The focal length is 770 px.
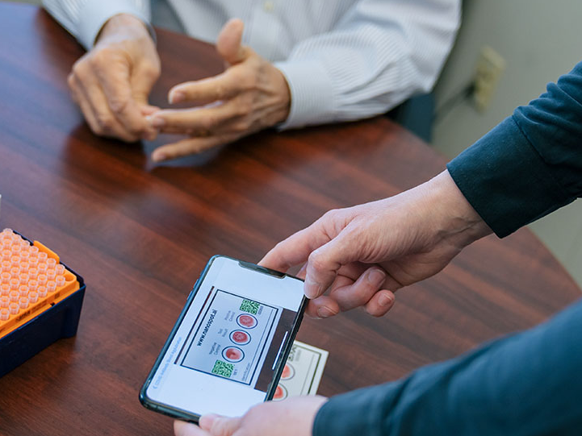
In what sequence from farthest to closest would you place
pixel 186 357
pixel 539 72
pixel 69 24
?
pixel 539 72 → pixel 69 24 → pixel 186 357

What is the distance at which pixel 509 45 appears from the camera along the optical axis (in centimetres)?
194

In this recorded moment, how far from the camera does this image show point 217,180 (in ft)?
3.34

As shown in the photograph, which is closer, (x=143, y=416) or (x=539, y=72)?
(x=143, y=416)

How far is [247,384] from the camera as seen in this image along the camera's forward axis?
26.3 inches

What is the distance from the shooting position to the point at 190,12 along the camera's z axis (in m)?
1.52

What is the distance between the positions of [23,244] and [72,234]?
0.14 m

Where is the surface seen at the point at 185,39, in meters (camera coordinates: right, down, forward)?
(-0.18, -0.30, 1.30)

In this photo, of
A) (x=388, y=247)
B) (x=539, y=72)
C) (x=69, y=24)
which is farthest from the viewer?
(x=539, y=72)

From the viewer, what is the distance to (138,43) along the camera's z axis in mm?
1145

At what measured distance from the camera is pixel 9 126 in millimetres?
988

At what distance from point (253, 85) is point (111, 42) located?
220 mm

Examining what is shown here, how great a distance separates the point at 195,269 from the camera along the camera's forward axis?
0.85 metres

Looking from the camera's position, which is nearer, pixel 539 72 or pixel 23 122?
pixel 23 122

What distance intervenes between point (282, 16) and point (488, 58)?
0.72 m

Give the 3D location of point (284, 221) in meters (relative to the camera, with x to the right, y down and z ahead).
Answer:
(-0.01, 0.00, 0.96)

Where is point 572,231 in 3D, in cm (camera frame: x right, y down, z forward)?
(65, 3, 183)

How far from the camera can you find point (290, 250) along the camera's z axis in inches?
31.7

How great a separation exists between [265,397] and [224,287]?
0.46ft

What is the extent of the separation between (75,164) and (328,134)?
1.30 feet

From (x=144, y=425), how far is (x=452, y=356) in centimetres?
35

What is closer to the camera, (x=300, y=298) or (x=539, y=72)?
(x=300, y=298)

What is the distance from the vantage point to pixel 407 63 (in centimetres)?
132
